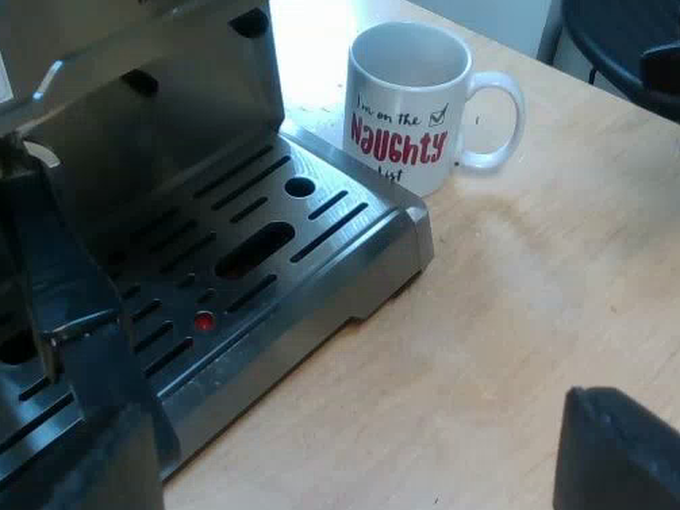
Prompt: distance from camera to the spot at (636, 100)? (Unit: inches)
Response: approx. 40.9 inches

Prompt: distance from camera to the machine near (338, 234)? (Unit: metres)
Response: approx. 0.470 metres

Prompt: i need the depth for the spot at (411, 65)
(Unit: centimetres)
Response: approx. 58.1 centimetres

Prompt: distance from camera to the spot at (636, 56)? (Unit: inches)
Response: approx. 41.7 inches

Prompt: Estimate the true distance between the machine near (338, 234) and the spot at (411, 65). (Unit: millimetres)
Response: approx. 172 millimetres

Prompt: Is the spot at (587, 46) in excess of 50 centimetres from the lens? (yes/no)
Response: yes

